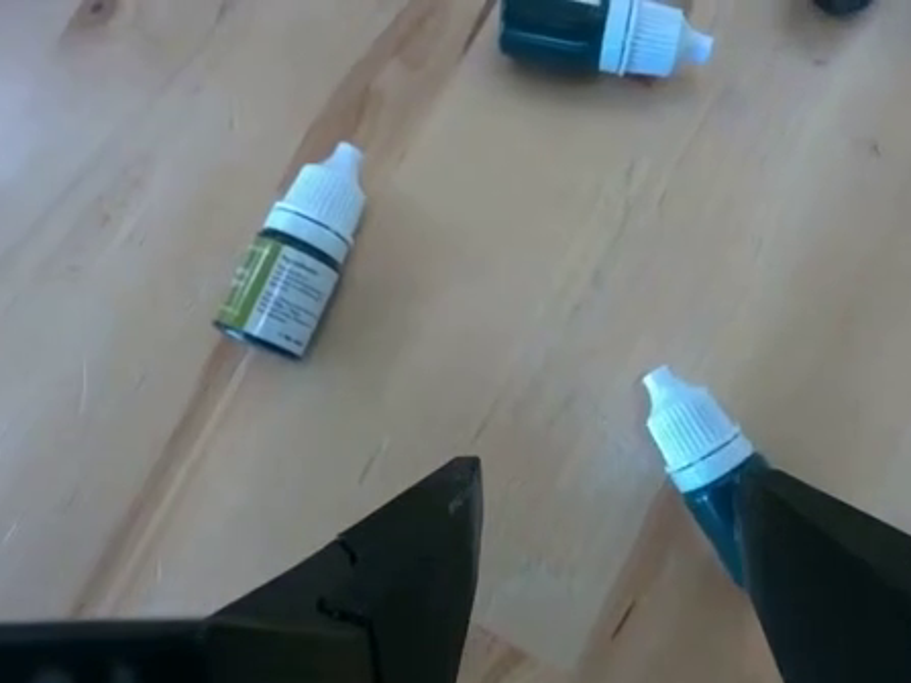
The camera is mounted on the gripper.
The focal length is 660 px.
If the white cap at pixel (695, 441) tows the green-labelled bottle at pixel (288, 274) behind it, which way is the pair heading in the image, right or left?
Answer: Right.
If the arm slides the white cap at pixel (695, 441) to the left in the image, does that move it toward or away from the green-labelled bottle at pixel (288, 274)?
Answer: Toward.
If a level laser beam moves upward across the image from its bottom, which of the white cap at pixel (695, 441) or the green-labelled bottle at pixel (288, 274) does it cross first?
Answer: The white cap.
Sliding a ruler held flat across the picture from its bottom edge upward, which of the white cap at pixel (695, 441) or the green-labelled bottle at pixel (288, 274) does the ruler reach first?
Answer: The white cap.
